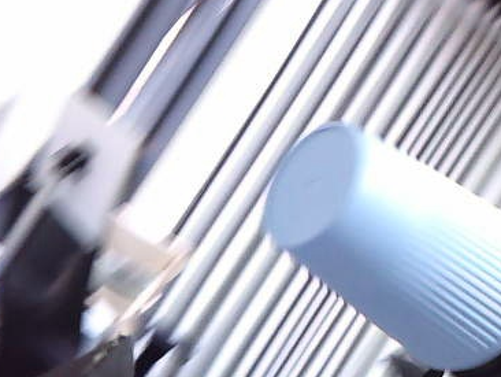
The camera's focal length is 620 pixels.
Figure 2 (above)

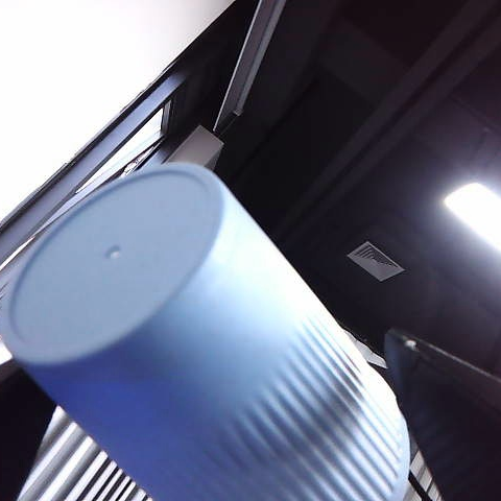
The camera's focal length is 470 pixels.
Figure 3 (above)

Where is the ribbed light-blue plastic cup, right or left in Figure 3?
left

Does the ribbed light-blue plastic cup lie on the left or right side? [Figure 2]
right

